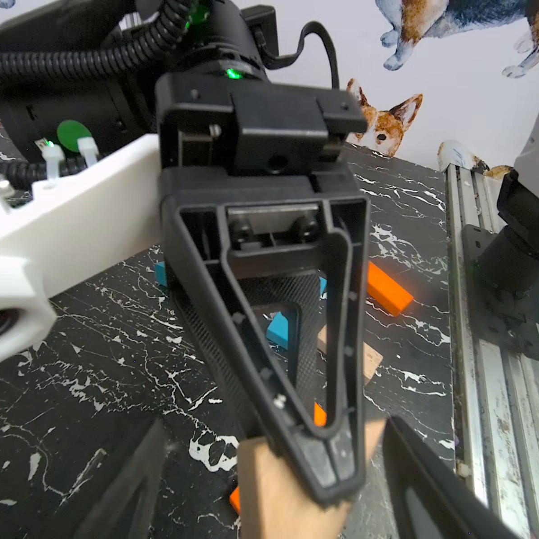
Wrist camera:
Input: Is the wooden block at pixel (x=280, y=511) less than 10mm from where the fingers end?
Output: No.
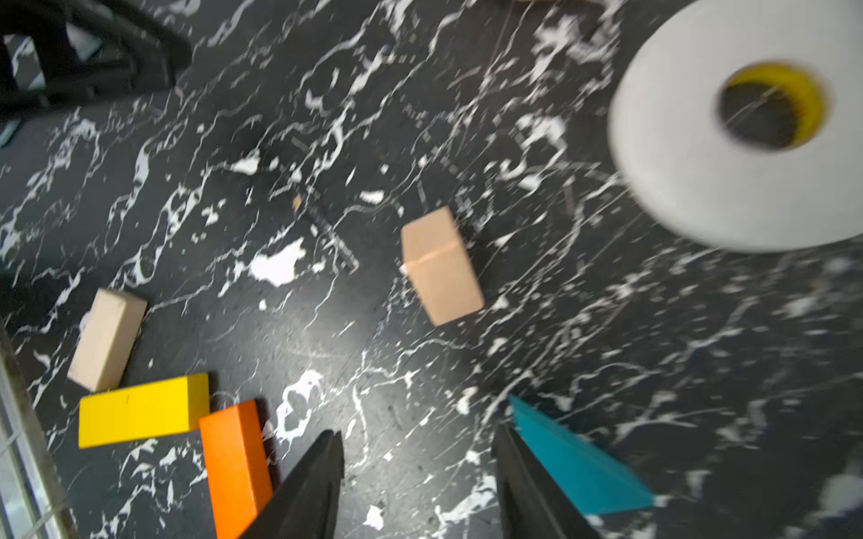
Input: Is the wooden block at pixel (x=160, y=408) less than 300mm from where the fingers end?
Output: Yes.
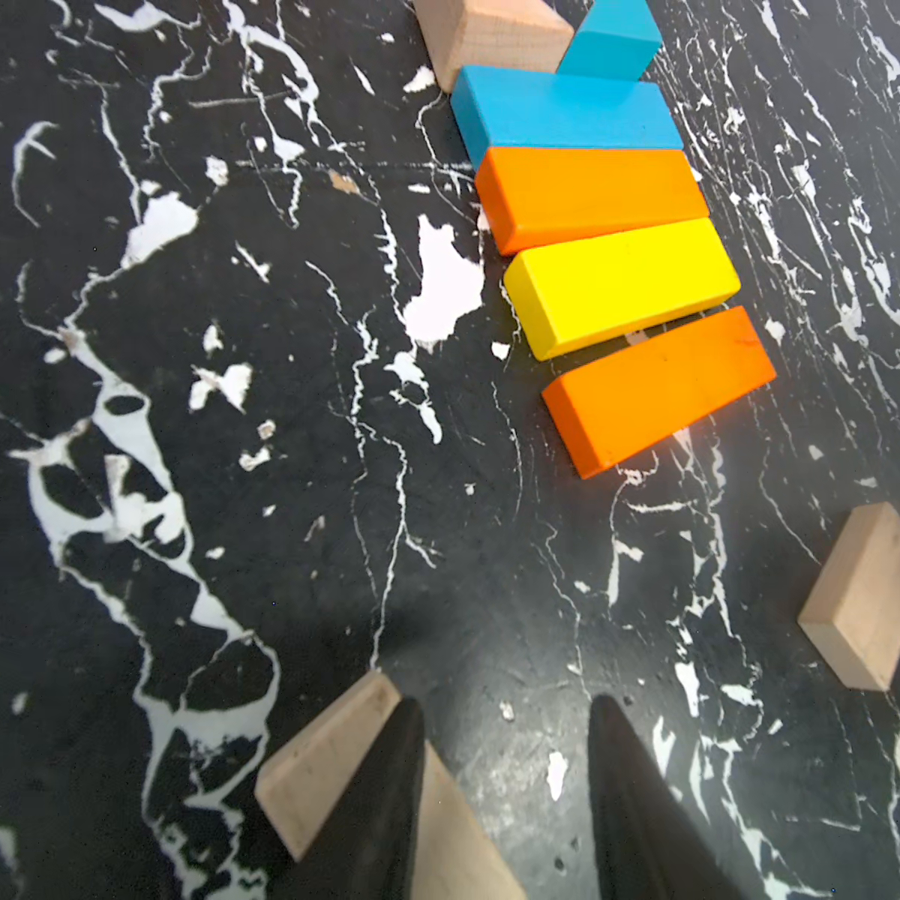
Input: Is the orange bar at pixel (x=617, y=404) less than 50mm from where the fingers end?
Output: No.
